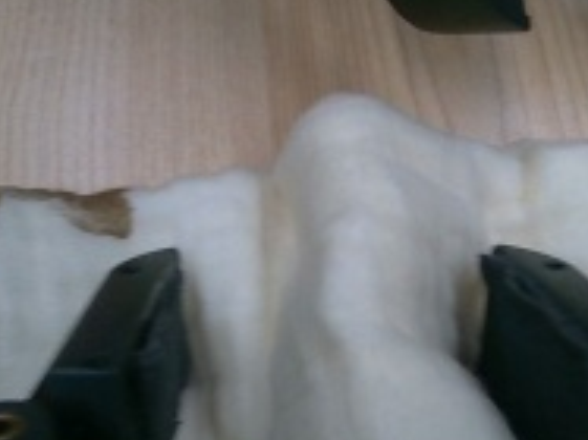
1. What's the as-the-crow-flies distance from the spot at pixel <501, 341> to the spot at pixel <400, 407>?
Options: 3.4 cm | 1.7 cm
1.7 cm
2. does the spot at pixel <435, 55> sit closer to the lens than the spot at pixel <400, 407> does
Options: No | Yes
No
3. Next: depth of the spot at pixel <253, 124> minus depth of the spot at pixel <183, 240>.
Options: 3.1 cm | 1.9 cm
3.1 cm
